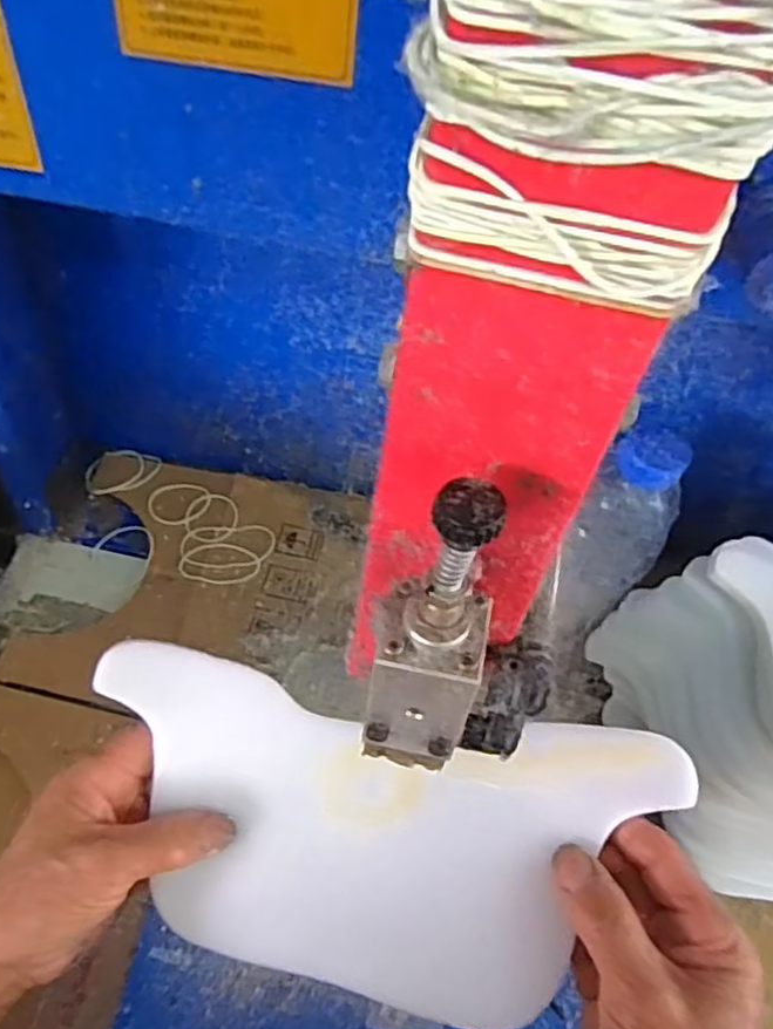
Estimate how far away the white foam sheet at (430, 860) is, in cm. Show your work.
Opposite edges: (91, 689), (697, 799)
Actual size ≈ 26.6 cm
Size in pixels = √((697 − 91)² + (799 − 689)²) = 616 px
Focal length ≈ 770 px
Distance from the camera = focal length × actual size / size in pixels = 770 × 26.6 / 616 = 33.2 cm
